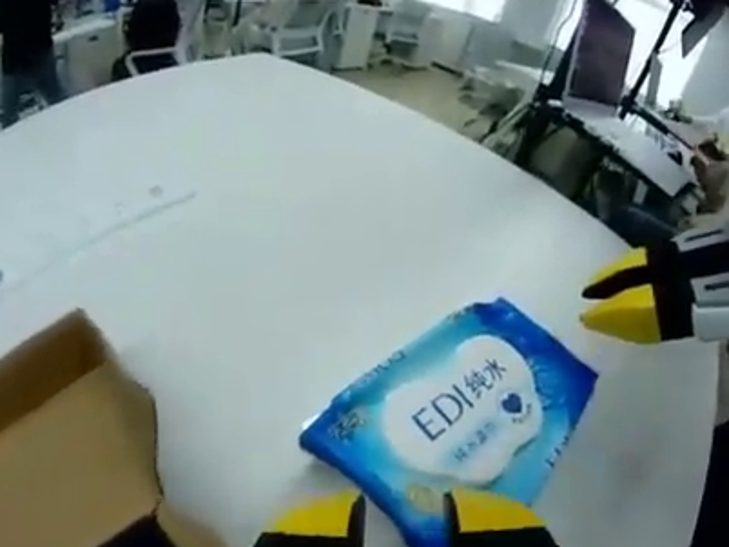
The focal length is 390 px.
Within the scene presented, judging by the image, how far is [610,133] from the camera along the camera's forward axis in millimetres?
550

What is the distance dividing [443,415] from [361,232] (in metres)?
0.21

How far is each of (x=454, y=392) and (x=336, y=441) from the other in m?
0.07

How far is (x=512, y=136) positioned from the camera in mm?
2030

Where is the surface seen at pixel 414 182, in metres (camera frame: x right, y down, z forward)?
(0.059, -0.113, 0.458)

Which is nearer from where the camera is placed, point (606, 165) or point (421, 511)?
point (421, 511)

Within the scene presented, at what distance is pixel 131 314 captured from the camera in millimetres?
252

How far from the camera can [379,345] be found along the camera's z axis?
270 mm

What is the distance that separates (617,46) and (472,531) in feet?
2.96

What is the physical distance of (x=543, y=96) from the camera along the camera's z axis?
2.262ft

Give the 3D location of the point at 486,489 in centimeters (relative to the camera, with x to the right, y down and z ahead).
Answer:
(6.3, 11.2, 16.9)

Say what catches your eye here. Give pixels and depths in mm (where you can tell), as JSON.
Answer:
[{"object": "blue wet-wipe pack", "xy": [465, 401], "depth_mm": 201}, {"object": "brown cardboard shoe box", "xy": [11, 491]}, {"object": "round white table", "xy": [265, 201], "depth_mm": 377}]

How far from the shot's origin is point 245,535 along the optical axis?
0.16m

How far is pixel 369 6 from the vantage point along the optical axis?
3240mm

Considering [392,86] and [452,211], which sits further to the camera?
[392,86]

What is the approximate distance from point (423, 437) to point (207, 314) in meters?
0.18

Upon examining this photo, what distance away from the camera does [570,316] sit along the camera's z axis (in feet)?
1.08

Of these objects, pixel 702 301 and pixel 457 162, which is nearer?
pixel 702 301
